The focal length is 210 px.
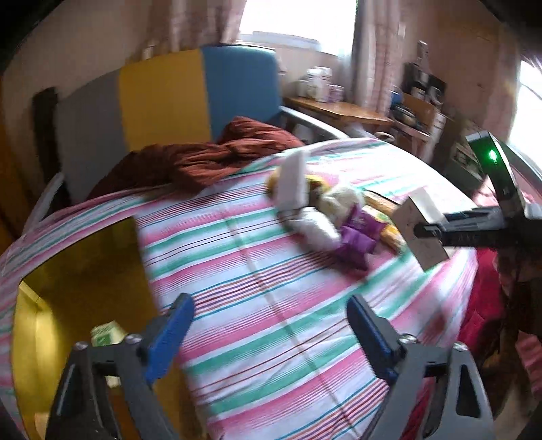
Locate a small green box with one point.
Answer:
(104, 333)

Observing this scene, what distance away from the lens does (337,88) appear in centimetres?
110.9

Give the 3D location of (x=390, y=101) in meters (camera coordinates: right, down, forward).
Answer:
(1.073, -1.205, 1.326)

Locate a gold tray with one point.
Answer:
(67, 271)

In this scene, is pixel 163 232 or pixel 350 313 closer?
pixel 350 313

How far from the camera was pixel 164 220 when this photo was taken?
1.012ft

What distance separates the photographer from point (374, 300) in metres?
0.23

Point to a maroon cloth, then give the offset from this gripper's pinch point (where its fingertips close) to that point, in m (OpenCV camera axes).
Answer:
[209,159], offset (-0.119, -0.190, 0.253)

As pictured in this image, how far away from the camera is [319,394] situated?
0.15 m

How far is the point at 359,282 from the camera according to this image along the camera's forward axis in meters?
0.25

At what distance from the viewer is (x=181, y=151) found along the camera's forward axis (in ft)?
1.16

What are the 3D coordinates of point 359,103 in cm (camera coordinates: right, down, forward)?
(69.0, -103.0, 124.6)

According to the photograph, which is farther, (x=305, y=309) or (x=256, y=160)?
(x=256, y=160)

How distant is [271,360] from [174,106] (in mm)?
938

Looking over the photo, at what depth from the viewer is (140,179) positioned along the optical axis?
14.25 inches

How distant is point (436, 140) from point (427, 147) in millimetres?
266

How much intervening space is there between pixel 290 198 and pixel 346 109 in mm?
1058

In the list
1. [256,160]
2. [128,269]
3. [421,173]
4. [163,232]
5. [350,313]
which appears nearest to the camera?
[350,313]

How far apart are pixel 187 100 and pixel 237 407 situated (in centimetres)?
98.1

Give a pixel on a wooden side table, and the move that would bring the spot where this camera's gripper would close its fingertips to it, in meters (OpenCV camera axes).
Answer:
(338, 108), offset (0.396, -0.772, 0.853)

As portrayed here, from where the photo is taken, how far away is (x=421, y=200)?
21.2cm
